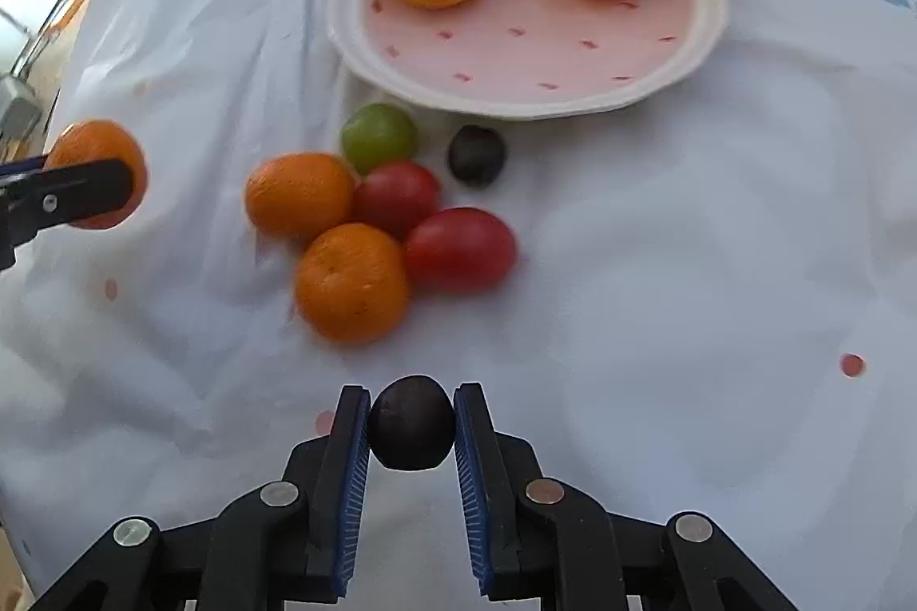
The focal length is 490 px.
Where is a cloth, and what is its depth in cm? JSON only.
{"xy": [784, 304], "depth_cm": 13.7}
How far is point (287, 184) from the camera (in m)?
0.18
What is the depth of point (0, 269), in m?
0.09
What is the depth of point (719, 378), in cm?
13.6
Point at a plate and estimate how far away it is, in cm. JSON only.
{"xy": [535, 49], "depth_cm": 21.3}
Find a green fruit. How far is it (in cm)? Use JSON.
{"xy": [380, 135], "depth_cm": 19.4}
